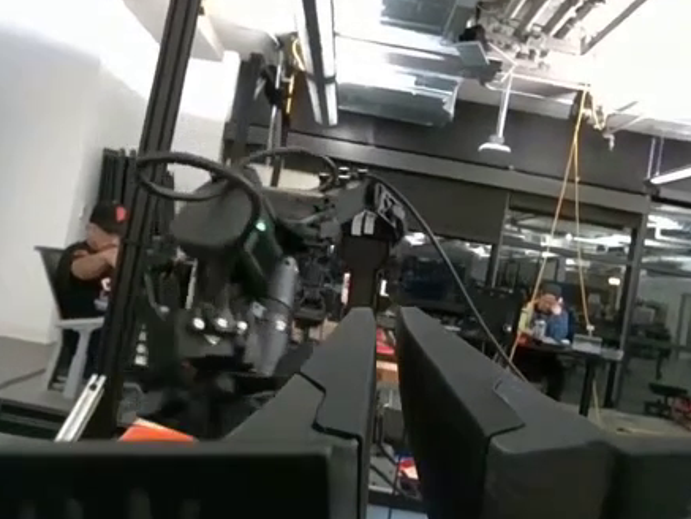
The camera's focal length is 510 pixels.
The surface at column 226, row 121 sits 3.72 metres from the camera.
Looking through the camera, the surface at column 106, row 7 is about 3.80 metres away.
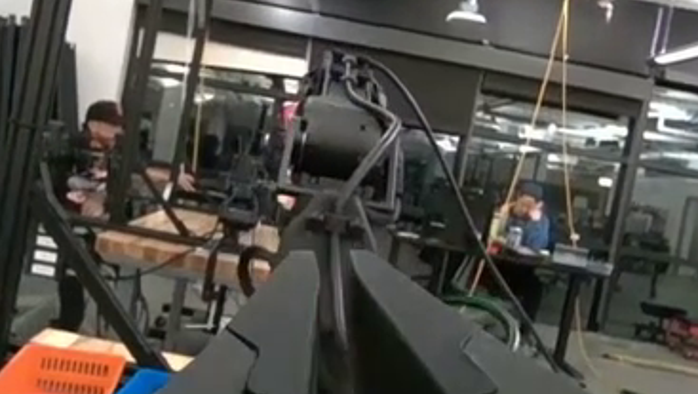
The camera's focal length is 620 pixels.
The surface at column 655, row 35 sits 4.22 metres from the camera.
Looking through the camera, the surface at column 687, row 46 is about 4.21 metres away.
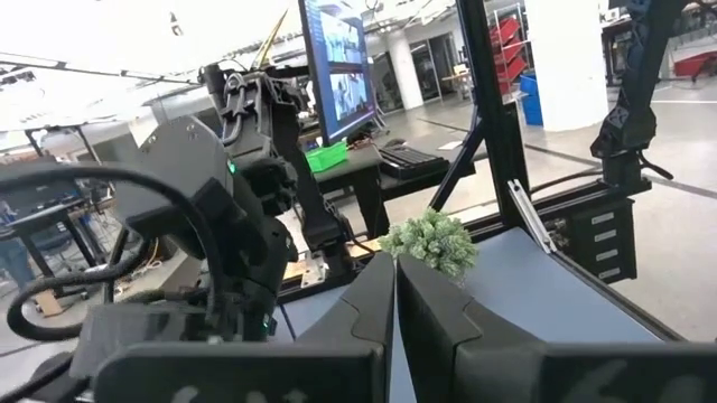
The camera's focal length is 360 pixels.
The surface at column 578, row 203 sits 0.70 metres from the camera.
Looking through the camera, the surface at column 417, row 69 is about 4.80 metres away.
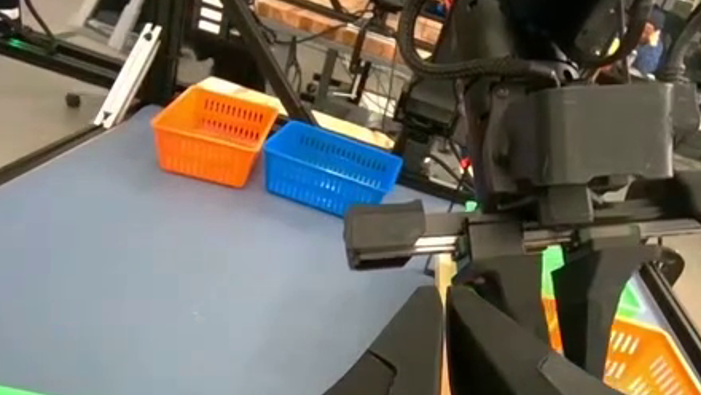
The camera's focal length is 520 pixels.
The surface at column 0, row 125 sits 1.95 metres from the camera.
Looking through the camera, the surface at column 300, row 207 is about 0.61 metres away.
